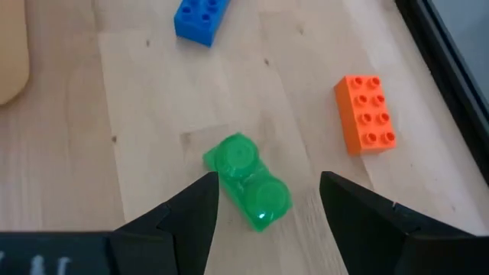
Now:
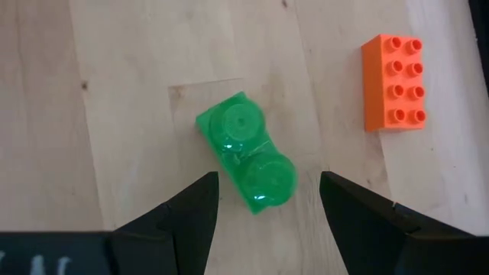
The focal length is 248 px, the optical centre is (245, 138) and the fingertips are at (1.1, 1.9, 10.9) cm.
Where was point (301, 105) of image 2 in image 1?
[290, 138]
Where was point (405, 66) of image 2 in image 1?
[369, 98]
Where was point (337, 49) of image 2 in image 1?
[314, 91]
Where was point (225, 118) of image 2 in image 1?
[226, 152]
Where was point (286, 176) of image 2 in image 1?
[281, 193]
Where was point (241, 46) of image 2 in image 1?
[235, 97]
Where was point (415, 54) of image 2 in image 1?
[376, 88]
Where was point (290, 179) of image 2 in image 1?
[285, 196]
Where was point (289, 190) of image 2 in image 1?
[285, 205]
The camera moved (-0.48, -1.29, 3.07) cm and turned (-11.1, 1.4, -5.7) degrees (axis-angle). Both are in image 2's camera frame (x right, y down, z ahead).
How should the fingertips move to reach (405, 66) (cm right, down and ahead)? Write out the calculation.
In image 1: (369, 98)
Lens distortion: small
With the camera's turn undone = (369, 98) rotated by (11.1, -1.4, 5.7) degrees = (373, 60)
Parallax in x = 373 - 405 = -32 px
Pixels from centre = 373 - 245 = 128 px
Depth = (focal length · move right - pixels from centre · move ahead) / parallax = (248 · (-0.48) - 128 · 3.07) / (-32) = (-119.04 - 392.96) / (-32) = -512 / (-32) = 16.0 cm
Right of the camera = (x - centre x) · depth / focal length = (405 - 245) · 16.0 / 248 = 10.3 cm
Down from the camera = (y - centre y) · depth / focal length = (66 - 138) · 16.0 / 248 = -4.6 cm
Offset = (right, down, depth) - fingertips = (10.3, -4.6, 16.0) - (1.1, 1.9, 10.9) = (9.2, -6.5, 5.1) cm
Would the fingertips close on that exact spot? no
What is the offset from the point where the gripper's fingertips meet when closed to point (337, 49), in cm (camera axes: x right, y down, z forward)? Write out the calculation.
In image 1: (314, 91)
Lens distortion: small
With the camera's turn undone = (314, 91) rotated by (11.1, -1.4, 5.7) degrees = (318, 47)
Parallax in x = 318 - 337 = -19 px
Pixels from centre = 318 - 245 = 73 px
Depth = (focal length · move right - pixels from centre · move ahead) / parallax = (248 · (-0.48) - 73 · 3.07) / (-19) = (-119.04 - 224.11) / (-19) = -343.15 / (-19) = 18.1 cm
Right of the camera = (x - centre x) · depth / focal length = (337 - 245) · 18.1 / 248 = 6.7 cm
Down from the camera = (y - centre y) · depth / focal length = (49 - 138) · 18.1 / 248 = -6.5 cm
Offset = (right, down, depth) - fingertips = (6.7, -6.5, 18.1) - (1.1, 1.9, 10.9) = (5.6, -8.4, 7.2) cm
Would the fingertips close on that exact spot? no
